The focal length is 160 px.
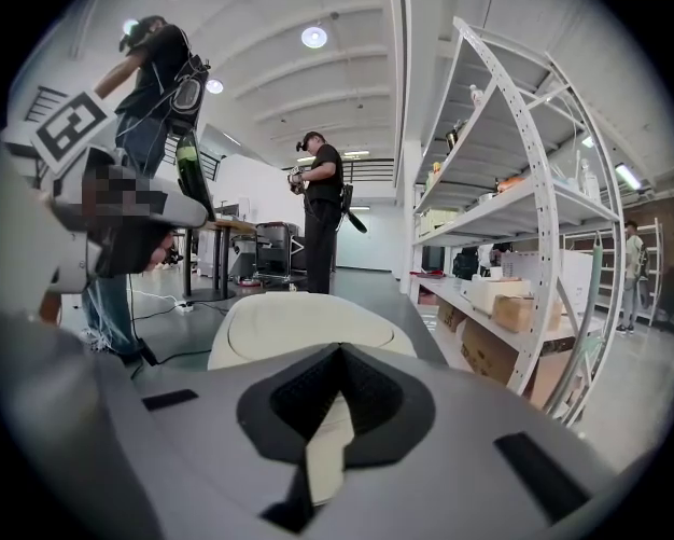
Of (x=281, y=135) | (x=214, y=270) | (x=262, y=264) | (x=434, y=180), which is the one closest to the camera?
(x=434, y=180)

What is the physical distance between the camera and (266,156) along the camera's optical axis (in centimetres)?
550.4

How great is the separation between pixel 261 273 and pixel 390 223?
13.041 feet

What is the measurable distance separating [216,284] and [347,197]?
1780mm

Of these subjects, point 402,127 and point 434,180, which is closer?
point 434,180

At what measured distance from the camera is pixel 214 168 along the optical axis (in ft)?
13.993

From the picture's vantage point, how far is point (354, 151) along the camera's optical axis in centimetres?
552.6

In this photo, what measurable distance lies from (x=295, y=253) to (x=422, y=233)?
1899 mm

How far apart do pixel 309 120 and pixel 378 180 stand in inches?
135.20

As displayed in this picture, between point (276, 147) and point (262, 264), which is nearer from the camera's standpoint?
point (262, 264)

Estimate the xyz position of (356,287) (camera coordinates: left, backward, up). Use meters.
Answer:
(-0.299, -2.416, -0.260)

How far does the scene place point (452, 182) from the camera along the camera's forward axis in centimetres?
100.6

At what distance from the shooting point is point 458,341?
98.8 cm

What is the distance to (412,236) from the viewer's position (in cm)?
193.1

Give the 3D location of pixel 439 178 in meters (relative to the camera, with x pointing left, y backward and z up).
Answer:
(-0.731, -0.941, 0.648)

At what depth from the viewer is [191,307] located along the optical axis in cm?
102.0

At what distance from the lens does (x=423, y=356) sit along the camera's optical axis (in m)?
0.705

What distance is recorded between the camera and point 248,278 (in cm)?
193.5

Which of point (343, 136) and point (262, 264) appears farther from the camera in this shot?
point (343, 136)

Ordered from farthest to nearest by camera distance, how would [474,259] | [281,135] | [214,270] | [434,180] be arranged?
[281,135] > [474,259] > [214,270] > [434,180]

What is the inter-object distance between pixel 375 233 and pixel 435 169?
3.712m

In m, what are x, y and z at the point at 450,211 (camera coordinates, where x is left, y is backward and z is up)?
(-0.926, -1.116, 0.470)

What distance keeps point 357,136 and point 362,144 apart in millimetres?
471
